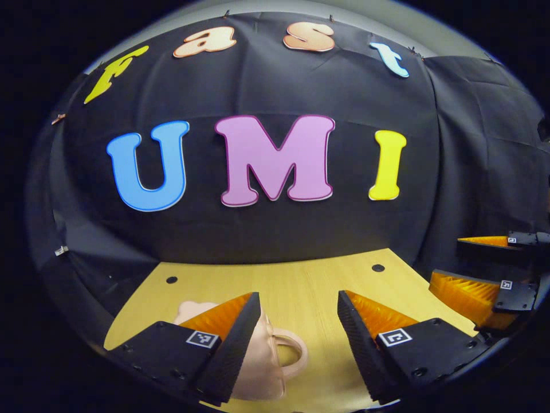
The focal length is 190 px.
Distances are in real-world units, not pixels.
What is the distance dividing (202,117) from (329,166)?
17.65 inches

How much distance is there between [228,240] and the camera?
65.4 centimetres

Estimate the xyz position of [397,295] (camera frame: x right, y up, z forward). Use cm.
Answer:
(39.3, -33.6, 43.4)

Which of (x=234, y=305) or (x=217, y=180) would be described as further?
(x=217, y=180)

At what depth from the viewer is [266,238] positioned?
2.168ft

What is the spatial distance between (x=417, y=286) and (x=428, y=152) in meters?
0.635

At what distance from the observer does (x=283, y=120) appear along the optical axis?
503mm

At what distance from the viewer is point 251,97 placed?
471 millimetres

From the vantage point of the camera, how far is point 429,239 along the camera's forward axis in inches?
27.79

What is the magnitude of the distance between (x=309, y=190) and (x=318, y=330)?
1.580 ft

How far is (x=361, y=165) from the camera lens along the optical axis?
1.873 ft

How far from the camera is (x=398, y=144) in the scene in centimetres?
53.9

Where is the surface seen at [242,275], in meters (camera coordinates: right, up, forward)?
(-0.131, -0.296, 0.647)

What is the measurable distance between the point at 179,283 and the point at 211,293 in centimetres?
15.5

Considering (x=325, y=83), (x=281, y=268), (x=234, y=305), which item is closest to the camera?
(x=234, y=305)

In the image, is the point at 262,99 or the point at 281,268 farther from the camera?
the point at 281,268

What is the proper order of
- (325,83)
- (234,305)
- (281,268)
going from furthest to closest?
(281,268) → (325,83) → (234,305)

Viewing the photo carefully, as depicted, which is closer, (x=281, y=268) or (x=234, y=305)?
(x=234, y=305)

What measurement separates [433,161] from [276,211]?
744 mm

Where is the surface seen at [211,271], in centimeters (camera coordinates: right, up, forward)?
(-26.8, -29.4, 67.8)

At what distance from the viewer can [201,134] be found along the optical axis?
50.1cm

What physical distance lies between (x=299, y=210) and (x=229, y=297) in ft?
1.366

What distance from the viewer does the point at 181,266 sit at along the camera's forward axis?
702 mm
